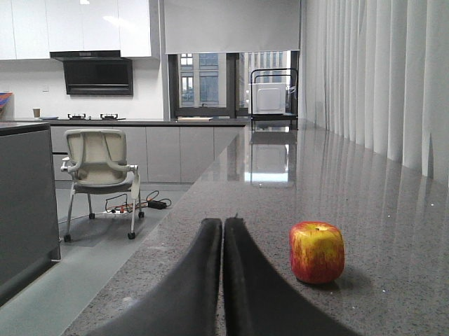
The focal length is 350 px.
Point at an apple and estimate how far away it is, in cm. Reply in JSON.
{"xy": [317, 253], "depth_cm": 39.5}
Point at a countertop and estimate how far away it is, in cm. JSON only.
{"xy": [280, 190], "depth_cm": 86.6}
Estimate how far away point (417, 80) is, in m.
1.066
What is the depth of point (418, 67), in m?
1.065
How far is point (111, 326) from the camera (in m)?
0.068
